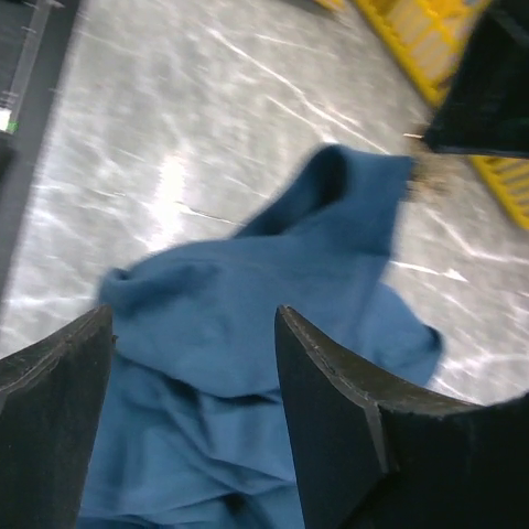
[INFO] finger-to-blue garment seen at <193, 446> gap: 11.2 centimeters
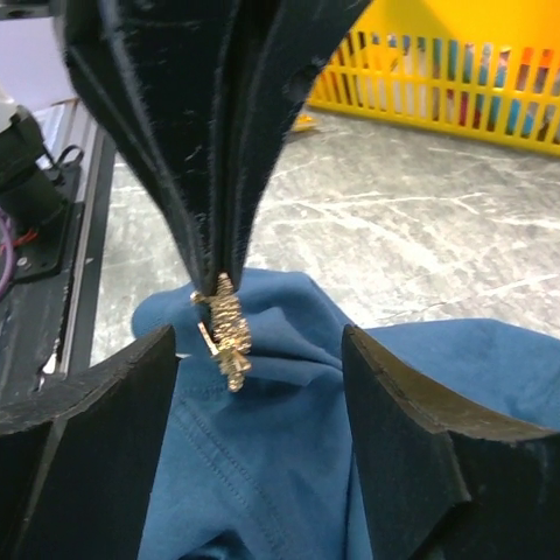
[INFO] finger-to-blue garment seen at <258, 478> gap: 6.9 centimeters
